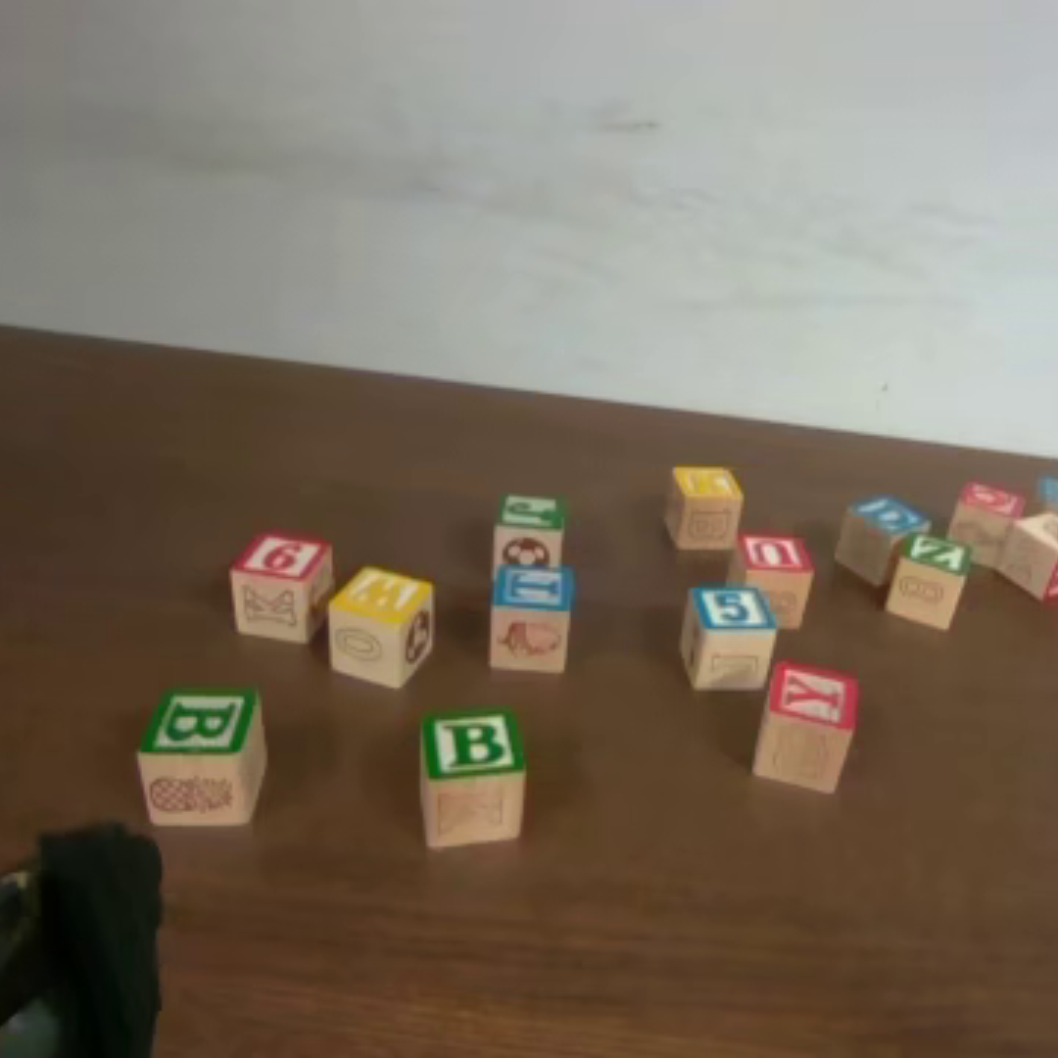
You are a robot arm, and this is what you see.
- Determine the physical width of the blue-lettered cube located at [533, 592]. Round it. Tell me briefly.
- About 3 cm.
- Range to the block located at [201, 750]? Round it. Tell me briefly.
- That's 28 cm.
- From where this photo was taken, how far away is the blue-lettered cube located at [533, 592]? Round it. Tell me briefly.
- Somewhere near 37 cm.
